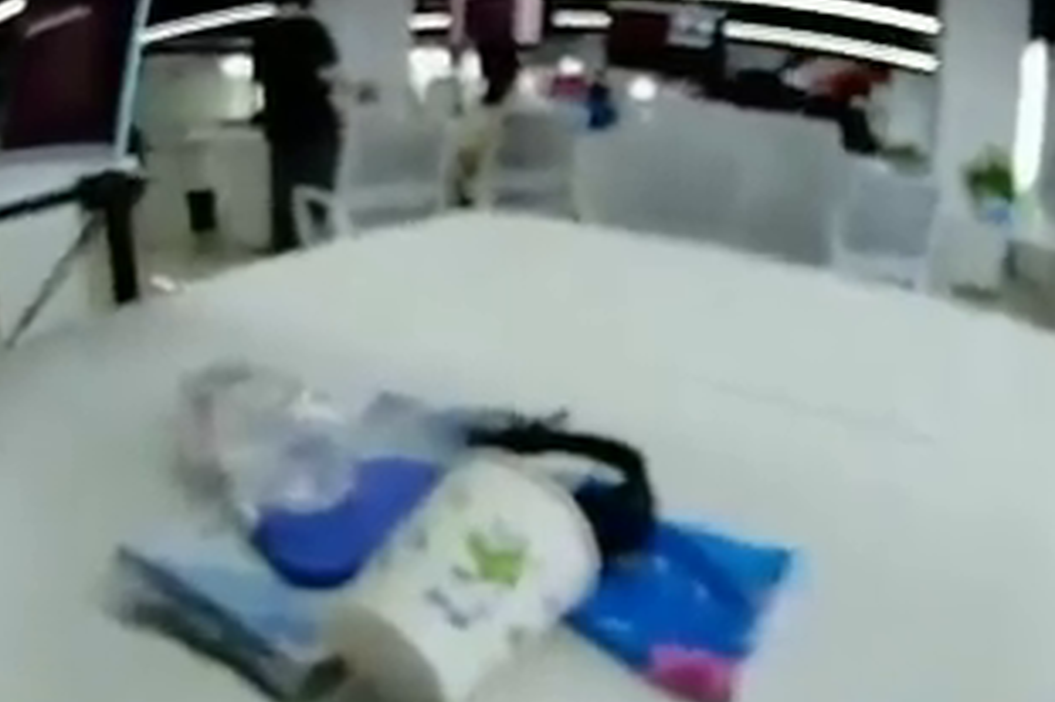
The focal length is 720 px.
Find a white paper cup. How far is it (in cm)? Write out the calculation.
Position in the image: (483, 571)
Edges: (367, 684), (561, 490)
Size in pixels = √((561 - 367)² + (684 - 490)²) = 274 px
True size ≈ 9.5 cm
Depth = focal length × true size / size in pixels = 720 × 9.5 / 274 = 25.0 cm
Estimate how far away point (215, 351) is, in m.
0.56
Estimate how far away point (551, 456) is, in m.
0.38
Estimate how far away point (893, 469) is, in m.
0.40
